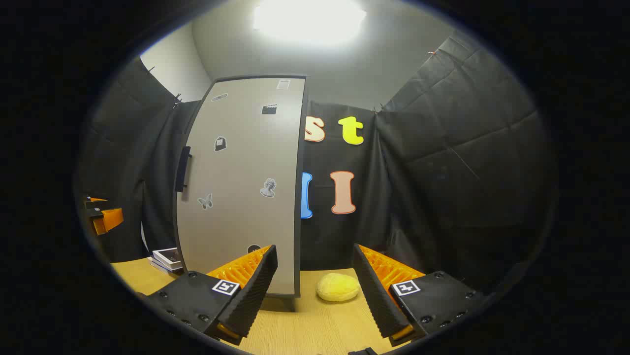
Of the spot at [227, 99] and the spot at [342, 203], the more remote from the camera is the spot at [342, 203].
Of the spot at [245, 172] and the spot at [312, 256], nearest the camera position is the spot at [245, 172].
The camera depth at the spot at [190, 243] is 309 millimetres.
